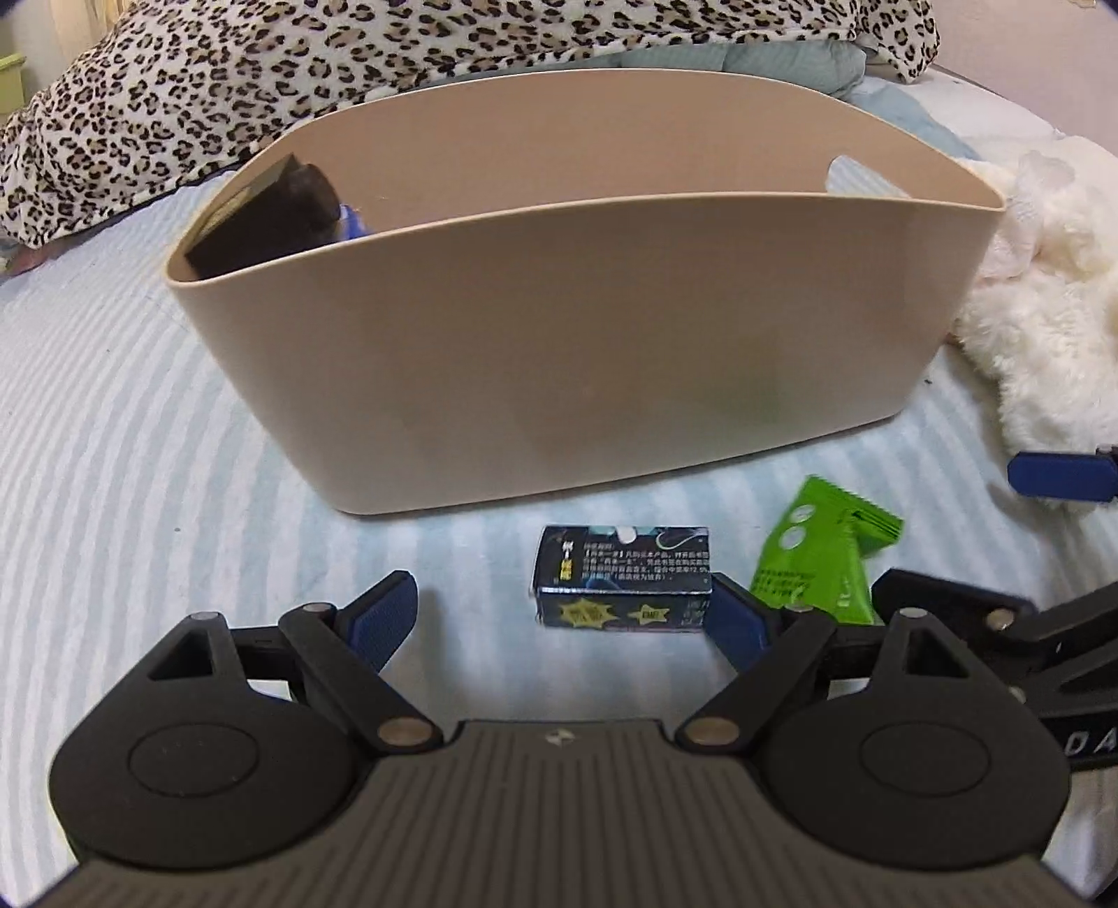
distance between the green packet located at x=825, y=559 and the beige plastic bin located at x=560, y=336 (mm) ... 106
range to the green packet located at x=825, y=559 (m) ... 0.146
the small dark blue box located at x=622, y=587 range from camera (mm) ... 136
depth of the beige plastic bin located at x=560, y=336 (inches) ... 5.0
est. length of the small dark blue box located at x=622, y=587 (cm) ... 4.9
